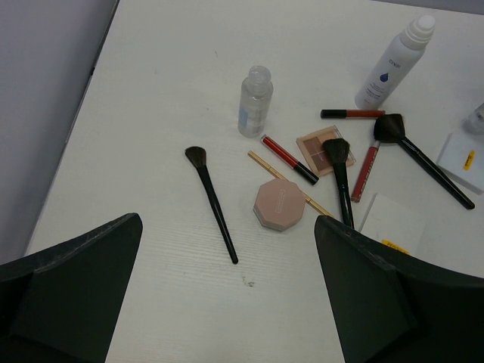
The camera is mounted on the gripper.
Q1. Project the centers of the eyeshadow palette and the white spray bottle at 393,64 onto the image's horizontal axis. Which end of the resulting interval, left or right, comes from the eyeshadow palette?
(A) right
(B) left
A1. B

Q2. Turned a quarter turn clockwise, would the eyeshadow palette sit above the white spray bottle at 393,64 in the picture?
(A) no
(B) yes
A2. B

